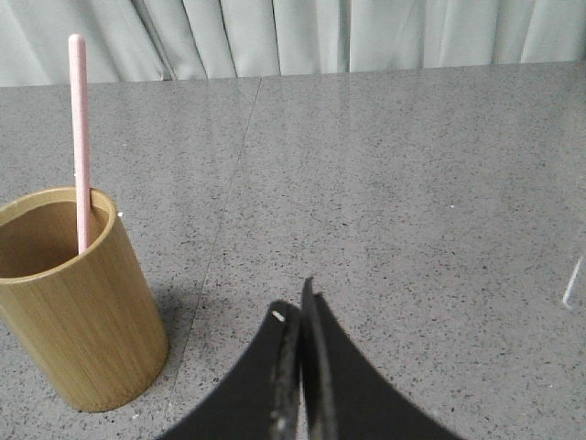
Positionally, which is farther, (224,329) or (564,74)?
(564,74)

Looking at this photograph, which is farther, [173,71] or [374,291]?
[173,71]

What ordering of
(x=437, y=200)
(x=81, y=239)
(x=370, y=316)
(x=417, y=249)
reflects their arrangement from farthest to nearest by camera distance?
(x=437, y=200)
(x=417, y=249)
(x=370, y=316)
(x=81, y=239)

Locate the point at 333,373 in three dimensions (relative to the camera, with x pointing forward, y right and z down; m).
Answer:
(0.078, 0.008, 0.028)

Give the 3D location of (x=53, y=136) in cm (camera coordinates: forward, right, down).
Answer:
(61.6, -32.1, -9.9)

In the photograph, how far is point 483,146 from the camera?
0.518 m

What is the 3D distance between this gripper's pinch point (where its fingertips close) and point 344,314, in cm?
24.3

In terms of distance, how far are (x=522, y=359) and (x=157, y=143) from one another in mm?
464

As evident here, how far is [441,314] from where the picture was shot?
13.56 inches

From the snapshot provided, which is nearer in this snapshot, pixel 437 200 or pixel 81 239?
pixel 81 239

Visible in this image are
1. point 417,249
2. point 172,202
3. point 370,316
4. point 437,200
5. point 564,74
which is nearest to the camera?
point 370,316

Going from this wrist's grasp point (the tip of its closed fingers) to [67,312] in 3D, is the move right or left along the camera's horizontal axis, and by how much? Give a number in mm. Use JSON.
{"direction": "left", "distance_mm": 121}

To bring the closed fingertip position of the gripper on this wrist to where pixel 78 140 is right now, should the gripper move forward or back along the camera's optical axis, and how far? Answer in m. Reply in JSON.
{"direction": "forward", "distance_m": 0.143}

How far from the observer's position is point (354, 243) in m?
0.412

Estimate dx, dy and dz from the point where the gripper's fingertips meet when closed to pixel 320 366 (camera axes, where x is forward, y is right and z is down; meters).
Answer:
(-0.035, 0.003, -0.004)

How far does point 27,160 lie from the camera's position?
56.9 centimetres

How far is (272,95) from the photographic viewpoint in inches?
26.05

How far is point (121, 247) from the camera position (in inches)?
10.33

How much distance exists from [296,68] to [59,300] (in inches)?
22.10

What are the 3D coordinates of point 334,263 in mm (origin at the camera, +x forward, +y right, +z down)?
(395, 39, 47)

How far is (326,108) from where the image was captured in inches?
24.37

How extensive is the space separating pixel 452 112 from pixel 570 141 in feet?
0.451

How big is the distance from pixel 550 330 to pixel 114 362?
0.299m

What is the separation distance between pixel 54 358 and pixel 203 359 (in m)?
0.103

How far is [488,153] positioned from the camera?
0.506 metres

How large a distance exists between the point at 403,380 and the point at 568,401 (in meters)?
0.102

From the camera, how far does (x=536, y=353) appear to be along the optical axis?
1.031 ft
